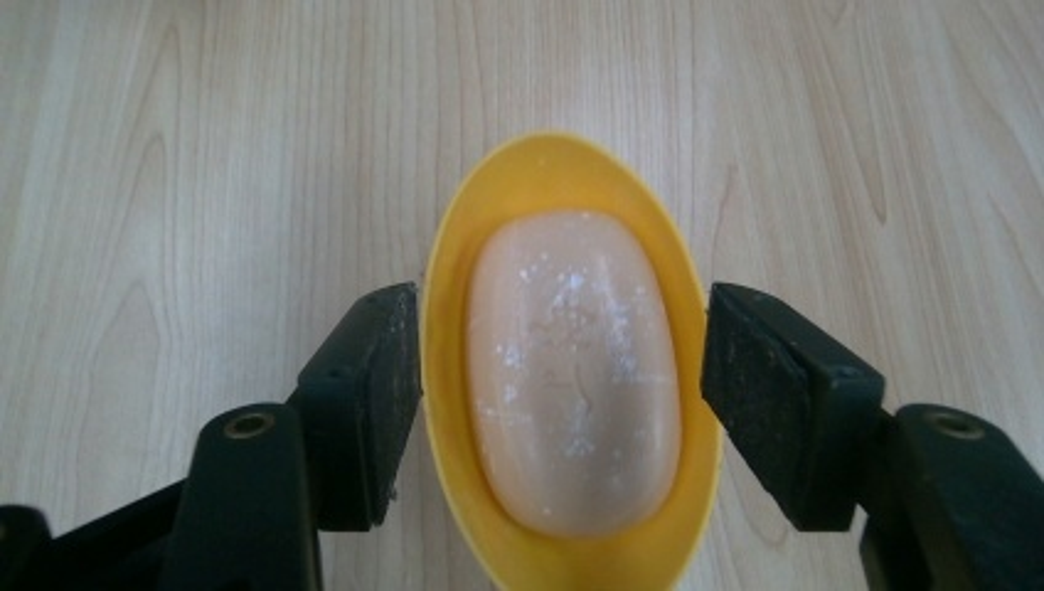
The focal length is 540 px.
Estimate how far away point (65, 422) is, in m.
0.180
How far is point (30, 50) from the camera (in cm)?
21.3
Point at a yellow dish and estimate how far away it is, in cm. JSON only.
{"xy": [550, 173], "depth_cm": 15.4}
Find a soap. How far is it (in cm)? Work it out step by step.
Pixel: (574, 400)
Opposite edges: (555, 213), (587, 534)
Size in the image = √((587 - 555)² + (534 - 213)²) = 323 px
True size ≈ 8.6 cm
Distance = focal length × true size / size in the image = 540 × 8.6 / 323 = 14.4 cm
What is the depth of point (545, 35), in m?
0.220
